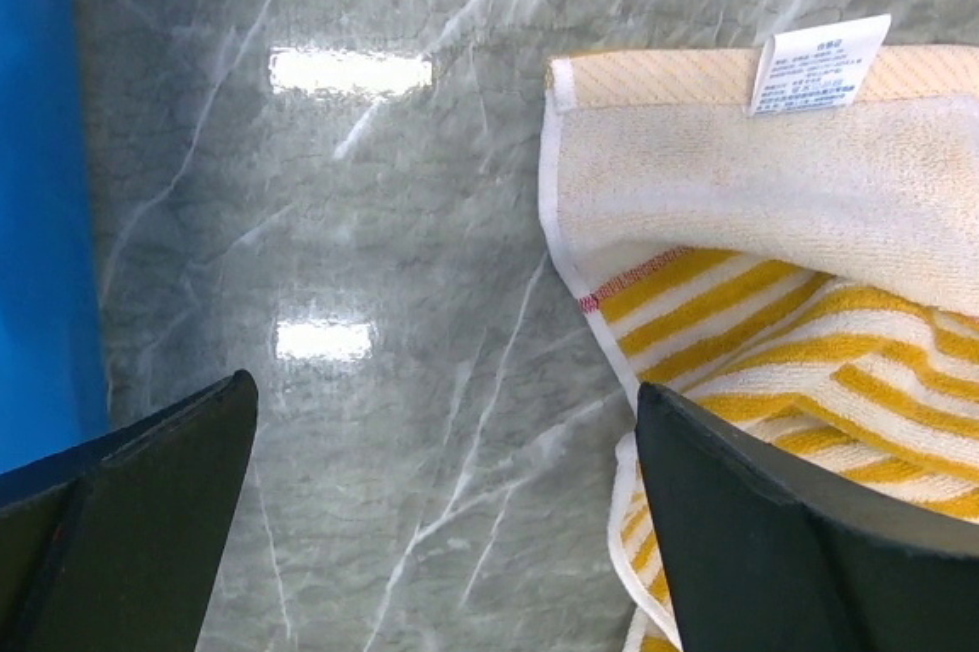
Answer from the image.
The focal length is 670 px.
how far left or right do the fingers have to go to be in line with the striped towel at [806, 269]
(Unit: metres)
From here, 0.119 metres right.
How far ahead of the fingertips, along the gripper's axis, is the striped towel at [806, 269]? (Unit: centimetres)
Looks like 7.5 centimetres.
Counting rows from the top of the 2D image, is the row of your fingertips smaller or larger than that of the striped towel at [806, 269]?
The row number is larger for the fingertips.
